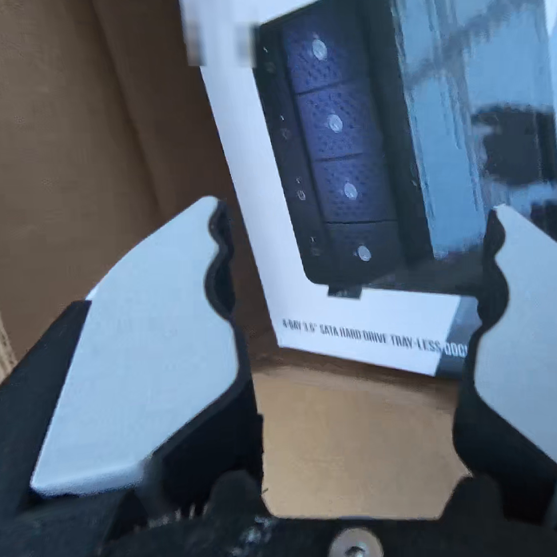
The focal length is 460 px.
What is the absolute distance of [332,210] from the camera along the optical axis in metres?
0.246

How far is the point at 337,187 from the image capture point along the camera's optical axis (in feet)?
0.781

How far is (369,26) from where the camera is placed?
189 mm

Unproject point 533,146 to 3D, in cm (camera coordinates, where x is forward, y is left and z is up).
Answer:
(16.1, -9.9, 5.1)

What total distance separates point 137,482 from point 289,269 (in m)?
0.229

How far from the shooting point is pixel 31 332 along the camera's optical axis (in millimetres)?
246

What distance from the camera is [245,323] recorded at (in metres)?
0.338

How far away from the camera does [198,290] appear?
3.71 inches

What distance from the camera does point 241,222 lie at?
316mm

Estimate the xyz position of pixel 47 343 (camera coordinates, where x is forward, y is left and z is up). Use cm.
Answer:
(8.8, 3.8, -1.0)

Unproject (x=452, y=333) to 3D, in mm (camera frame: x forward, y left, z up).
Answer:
(221, -87, -27)

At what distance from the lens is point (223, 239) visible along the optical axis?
0.402 ft

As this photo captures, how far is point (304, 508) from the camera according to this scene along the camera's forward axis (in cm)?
31.9
